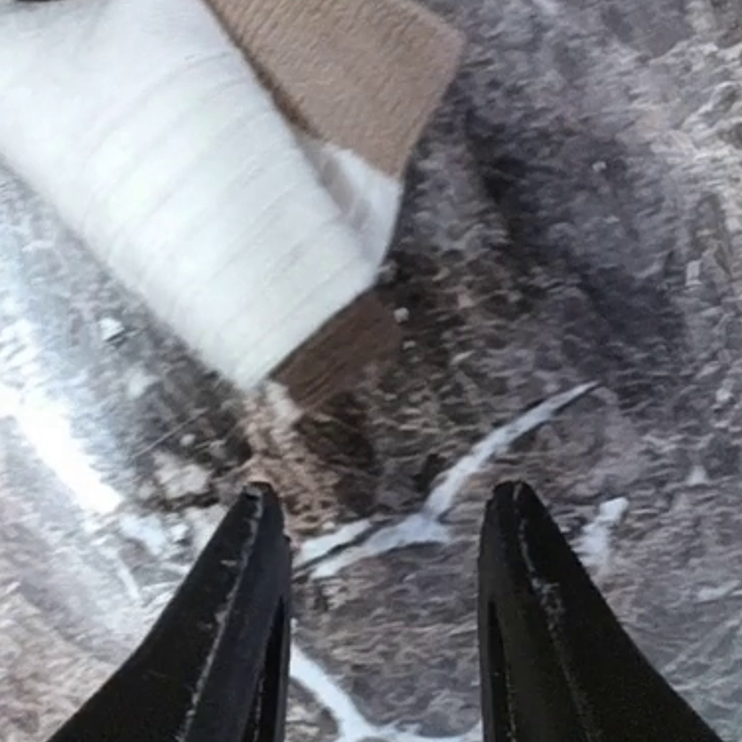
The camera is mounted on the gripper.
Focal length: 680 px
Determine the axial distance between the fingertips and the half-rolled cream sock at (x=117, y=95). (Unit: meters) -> 0.037
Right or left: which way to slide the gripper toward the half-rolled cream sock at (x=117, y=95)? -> left
